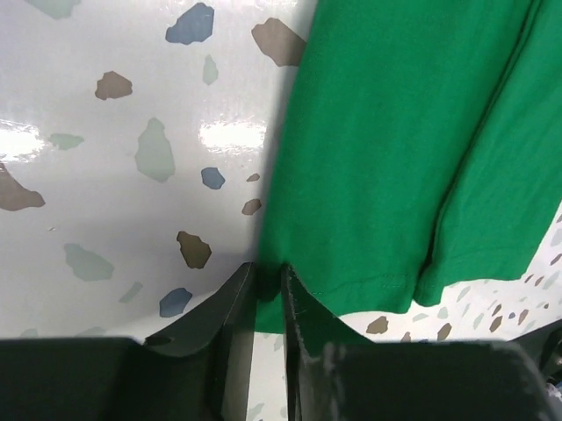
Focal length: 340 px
From where the picture was taken, the spot at pixel (183, 278) is about 14 centimetres away.
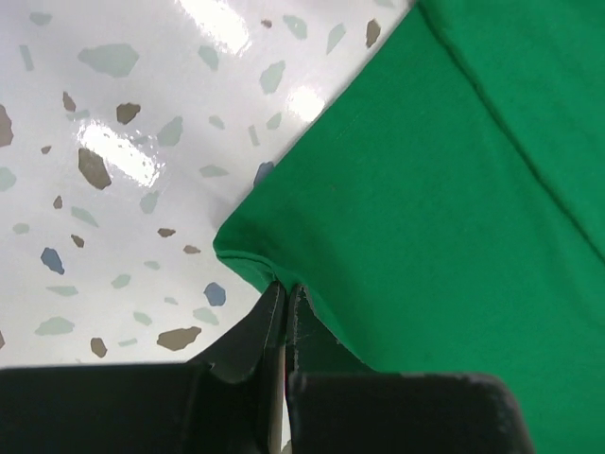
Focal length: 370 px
From where the picture was taken, the spot at pixel (445, 156) is about 21 centimetres away.
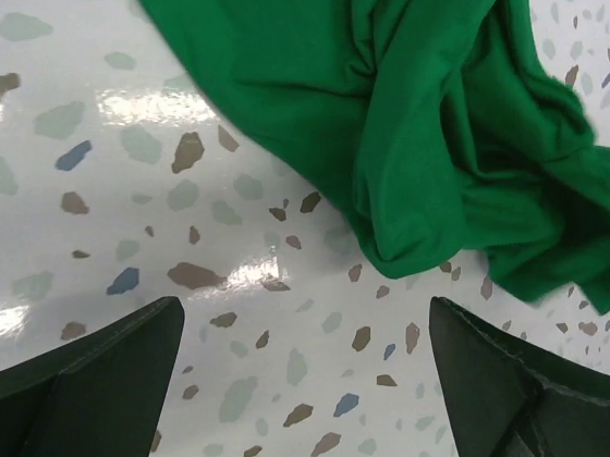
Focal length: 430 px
From where the picture was taken, the spot at pixel (418, 185) is about 19 centimetres away.
